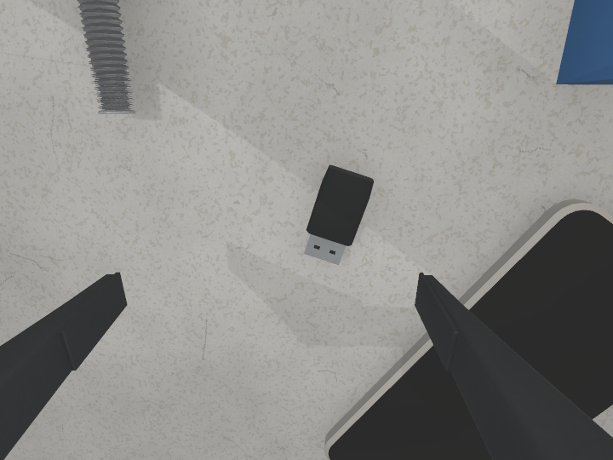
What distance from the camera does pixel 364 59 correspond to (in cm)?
11.9

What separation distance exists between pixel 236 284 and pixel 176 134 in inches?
2.53

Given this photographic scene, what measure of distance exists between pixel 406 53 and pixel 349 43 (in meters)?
0.019

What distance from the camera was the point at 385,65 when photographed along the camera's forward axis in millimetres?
119

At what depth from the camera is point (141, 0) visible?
121 millimetres

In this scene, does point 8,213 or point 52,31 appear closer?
point 52,31

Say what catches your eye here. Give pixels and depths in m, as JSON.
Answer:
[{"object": "plug", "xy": [337, 213], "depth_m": 0.129}, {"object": "bolt", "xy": [106, 54], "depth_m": 0.114}, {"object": "phone", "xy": [526, 310], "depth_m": 0.133}]

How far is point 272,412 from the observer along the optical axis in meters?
0.174

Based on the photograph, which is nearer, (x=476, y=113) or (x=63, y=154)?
(x=476, y=113)

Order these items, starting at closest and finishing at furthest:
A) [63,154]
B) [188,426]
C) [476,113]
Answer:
[476,113]
[63,154]
[188,426]

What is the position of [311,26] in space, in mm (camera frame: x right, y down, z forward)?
(2, -66, 118)

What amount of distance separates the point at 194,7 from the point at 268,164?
5.7cm

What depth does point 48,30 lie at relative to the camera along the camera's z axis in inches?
5.03

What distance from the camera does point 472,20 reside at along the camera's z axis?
0.112m

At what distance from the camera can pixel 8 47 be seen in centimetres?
13.1

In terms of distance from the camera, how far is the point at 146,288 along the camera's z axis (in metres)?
0.159

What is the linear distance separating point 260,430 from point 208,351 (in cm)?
5.0

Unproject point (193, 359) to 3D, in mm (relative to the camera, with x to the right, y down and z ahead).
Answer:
(-53, 60, 169)
